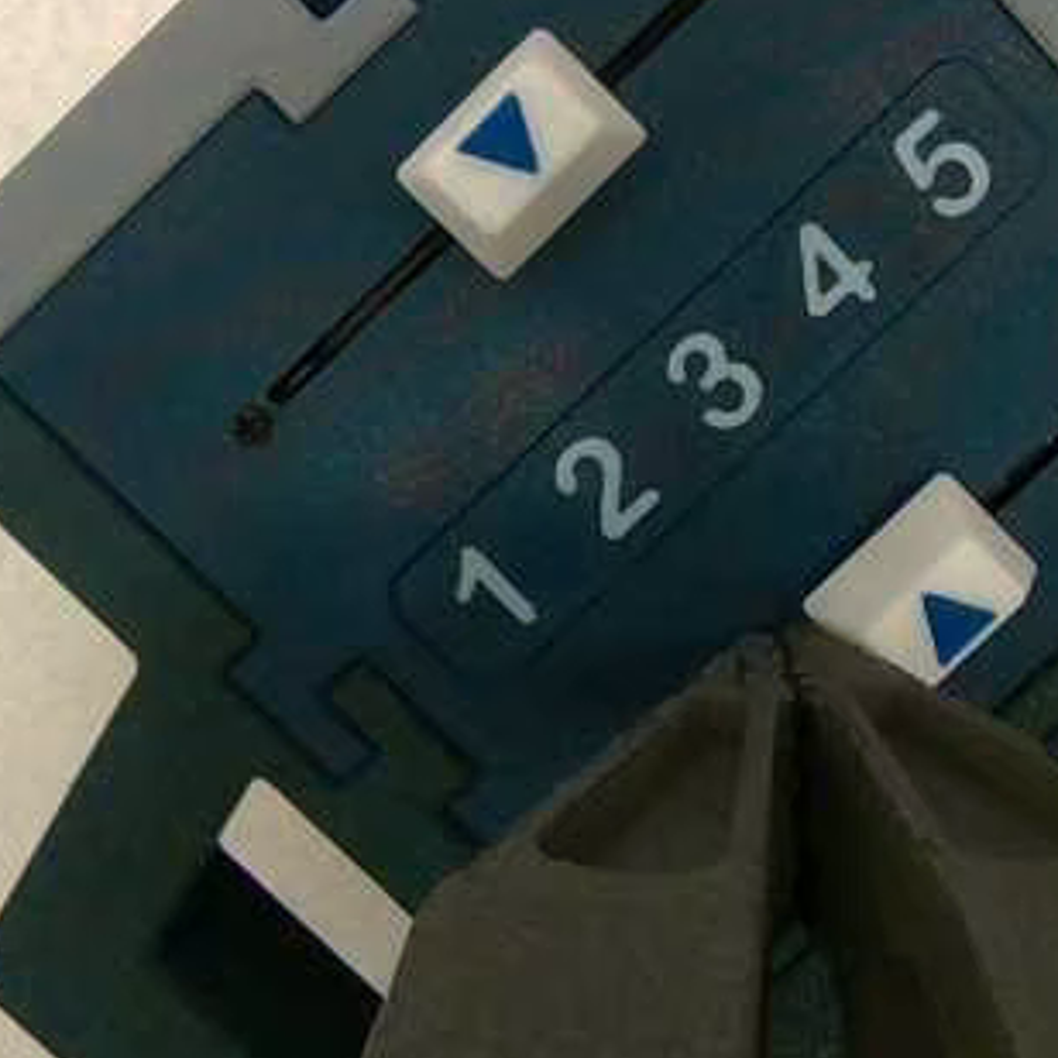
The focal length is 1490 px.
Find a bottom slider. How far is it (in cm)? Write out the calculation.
Location: (922, 578)
Edge pixels: (869, 536), (981, 648)
Size in the image = sqrt((981 - 869)^2 + (648 - 536)^2) = 158 px
Physical size ≈ 1.5 cm
Depth = focal length * physical size / size in the image = 1490 * 1.5 / 158 = 14.1 cm
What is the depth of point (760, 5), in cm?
14.1
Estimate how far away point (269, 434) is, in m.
0.14
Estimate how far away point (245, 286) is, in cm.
14.2
